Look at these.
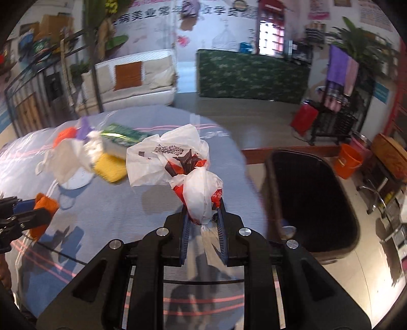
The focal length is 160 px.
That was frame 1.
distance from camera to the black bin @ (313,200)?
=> From the viewpoint of this photo, the black bin @ (313,200) is 0.38 meters away.
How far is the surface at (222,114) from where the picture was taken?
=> The surface at (222,114) is at a depth of 1.70 meters.
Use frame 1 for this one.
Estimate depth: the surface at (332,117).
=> The surface at (332,117) sits 1.13 meters from the camera.
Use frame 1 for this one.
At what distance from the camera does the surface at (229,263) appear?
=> Along the camera's viewing axis, the surface at (229,263) is 0.06 meters out.
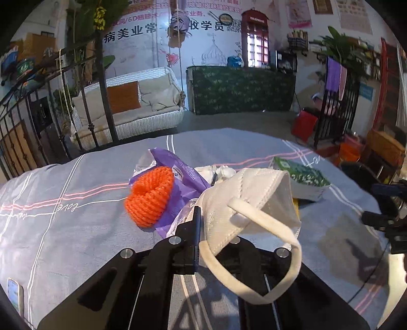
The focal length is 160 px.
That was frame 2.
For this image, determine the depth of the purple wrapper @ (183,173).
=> The distance from the camera to the purple wrapper @ (183,173) comes out to 0.24 meters.
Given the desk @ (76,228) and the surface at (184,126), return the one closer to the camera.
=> Looking at the desk @ (76,228) and the surface at (184,126), what sits nearer the lens is the desk @ (76,228).
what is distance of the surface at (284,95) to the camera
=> The distance between the lens and the surface at (284,95) is 2.33 meters.
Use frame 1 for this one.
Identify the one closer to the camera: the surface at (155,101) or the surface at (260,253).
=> In the depth comparison of the surface at (155,101) and the surface at (260,253), the closer one is the surface at (260,253).
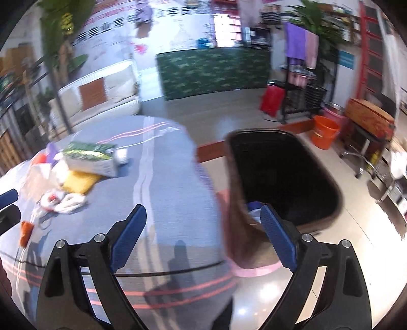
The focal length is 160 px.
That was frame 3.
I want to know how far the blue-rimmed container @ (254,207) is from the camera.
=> Looking through the camera, the blue-rimmed container @ (254,207) is about 0.51 meters away.
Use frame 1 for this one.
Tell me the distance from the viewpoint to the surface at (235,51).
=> Looking through the camera, the surface at (235,51) is about 2.09 meters away.
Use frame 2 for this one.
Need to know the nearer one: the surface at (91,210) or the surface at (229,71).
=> When the surface at (91,210) and the surface at (229,71) are compared by distance to the camera, the closer is the surface at (91,210).
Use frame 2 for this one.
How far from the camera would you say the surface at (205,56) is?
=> The distance from the camera to the surface at (205,56) comes out to 2.05 meters.
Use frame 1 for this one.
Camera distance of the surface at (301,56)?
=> Measured from the camera, the surface at (301,56) is 1.86 meters away.
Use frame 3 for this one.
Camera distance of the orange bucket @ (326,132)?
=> From where the picture was taken, the orange bucket @ (326,132) is about 1.13 meters away.
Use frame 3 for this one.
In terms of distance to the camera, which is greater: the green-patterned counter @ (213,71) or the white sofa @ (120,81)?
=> Given the green-patterned counter @ (213,71) and the white sofa @ (120,81), the farther one from the lens is the green-patterned counter.
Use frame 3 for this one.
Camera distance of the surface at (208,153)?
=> The distance from the camera to the surface at (208,153) comes out to 1.23 meters.
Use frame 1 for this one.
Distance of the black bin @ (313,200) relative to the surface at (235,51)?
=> The surface at (235,51) and the black bin @ (313,200) sit about 2.65 meters from each other.
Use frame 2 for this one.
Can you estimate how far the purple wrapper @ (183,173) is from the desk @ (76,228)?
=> The desk @ (76,228) and the purple wrapper @ (183,173) are 0.23 meters apart.
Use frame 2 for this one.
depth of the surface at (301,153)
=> The depth at the surface at (301,153) is 0.35 meters.
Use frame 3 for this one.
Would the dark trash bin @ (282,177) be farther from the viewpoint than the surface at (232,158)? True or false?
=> true
